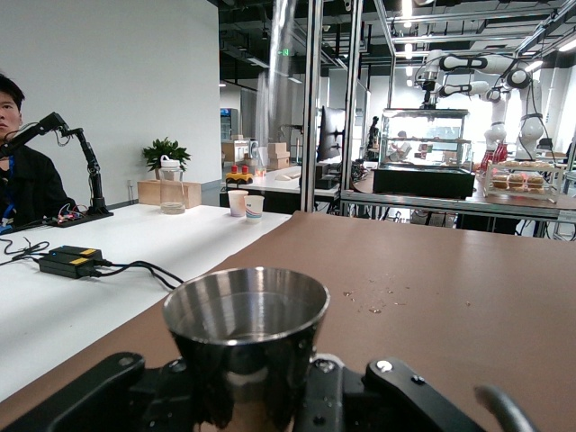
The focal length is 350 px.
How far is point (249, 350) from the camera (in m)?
0.09
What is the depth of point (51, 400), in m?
0.09
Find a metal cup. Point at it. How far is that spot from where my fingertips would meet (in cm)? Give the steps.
Where the fingertips would meet: pixel (268, 351), depth: about 16.4 cm
Metal cup: pixel (243, 324), depth: about 13.5 cm
Forward = object depth - fingertip depth = 13.5 - 16.4 = -2.9 cm
Right of the fingertips: about -0.8 cm
Down from the fingertips: about -2.2 cm
Straight-line distance = sqrt(forward^2 + right^2 + down^2) = sqrt((-2.9)^2 + (-0.8)^2 + (-2.2)^2) = 3.7 cm
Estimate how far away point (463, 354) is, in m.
0.48
